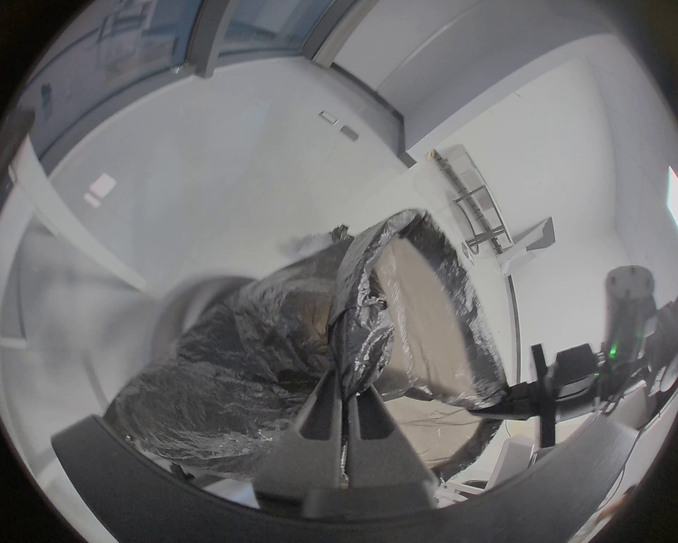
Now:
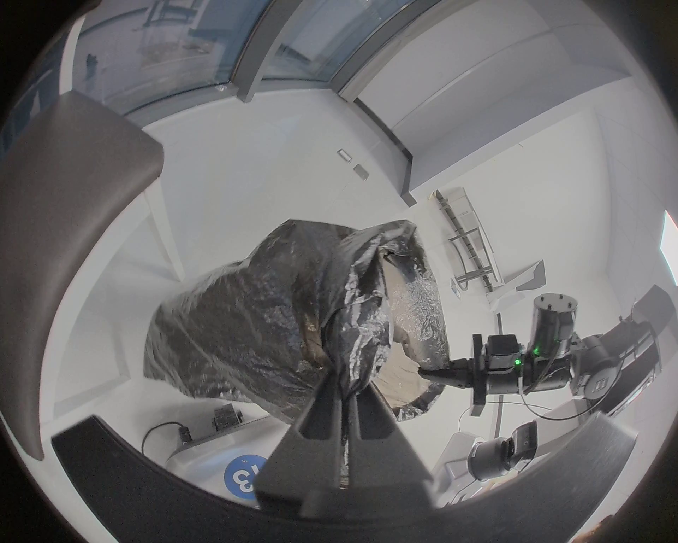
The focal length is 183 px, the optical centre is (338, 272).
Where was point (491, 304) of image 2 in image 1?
[502, 266]
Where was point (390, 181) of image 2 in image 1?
[384, 143]
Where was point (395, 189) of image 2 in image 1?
[391, 150]
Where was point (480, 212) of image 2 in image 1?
[482, 170]
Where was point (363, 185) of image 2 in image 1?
[353, 146]
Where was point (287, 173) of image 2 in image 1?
[261, 142]
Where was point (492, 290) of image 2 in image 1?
[501, 251]
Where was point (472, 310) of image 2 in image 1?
[486, 275]
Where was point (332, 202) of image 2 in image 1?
[319, 168]
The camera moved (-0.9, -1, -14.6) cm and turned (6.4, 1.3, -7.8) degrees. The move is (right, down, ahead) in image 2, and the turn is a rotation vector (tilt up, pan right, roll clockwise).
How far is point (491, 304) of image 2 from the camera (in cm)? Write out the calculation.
In image 1: (502, 266)
Lens distortion: too large to triangulate
Estimated depth: about 288.5 cm
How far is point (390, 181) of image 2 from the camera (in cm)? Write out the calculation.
In image 1: (384, 143)
Lens distortion: too large to triangulate
Estimated depth: about 150.6 cm
